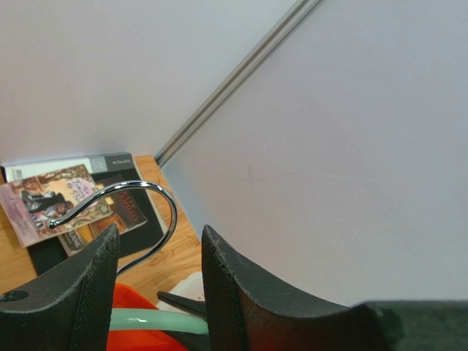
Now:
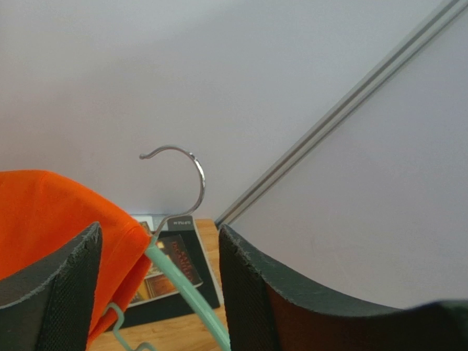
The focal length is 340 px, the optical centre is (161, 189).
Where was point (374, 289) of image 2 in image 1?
[304, 210]
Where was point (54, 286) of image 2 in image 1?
on the gripper
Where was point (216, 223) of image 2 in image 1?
[156, 158]
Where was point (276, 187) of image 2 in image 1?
[213, 118]
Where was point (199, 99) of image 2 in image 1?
[130, 26]
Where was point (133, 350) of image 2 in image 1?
hidden
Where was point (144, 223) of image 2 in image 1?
[82, 166]
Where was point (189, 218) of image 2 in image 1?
[128, 156]
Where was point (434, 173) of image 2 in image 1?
[359, 98]
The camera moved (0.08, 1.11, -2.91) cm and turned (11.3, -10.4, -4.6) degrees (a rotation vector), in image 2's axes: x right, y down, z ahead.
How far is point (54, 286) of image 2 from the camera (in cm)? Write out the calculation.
In image 1: it moves with the camera, so can't triangulate
Estimated depth ≈ 8.2 cm
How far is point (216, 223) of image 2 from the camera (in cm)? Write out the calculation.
In image 1: (156, 158)
Lens distortion: small
Corrected for the turn = (156, 158) rotated by (-11.3, 10.4, 4.6) degrees = (218, 228)
Disparity in y = 228 - 223 = 5 px, too small to triangulate
Estimated depth ≈ 99.1 cm
